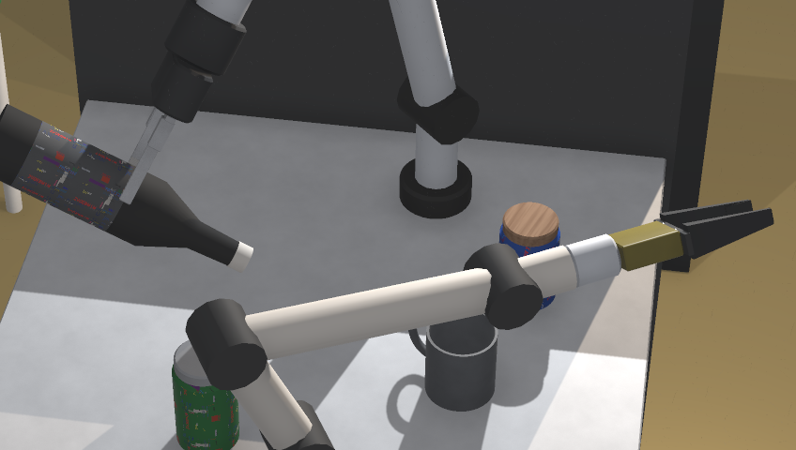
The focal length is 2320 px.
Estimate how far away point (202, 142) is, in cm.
286.2
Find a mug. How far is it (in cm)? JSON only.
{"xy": [459, 362], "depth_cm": 247.5}
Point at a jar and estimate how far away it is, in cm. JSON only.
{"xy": [202, 406], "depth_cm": 241.2}
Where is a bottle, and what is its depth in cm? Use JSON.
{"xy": [99, 189], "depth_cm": 241.4}
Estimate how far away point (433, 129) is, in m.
2.659
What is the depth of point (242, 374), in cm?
215.4
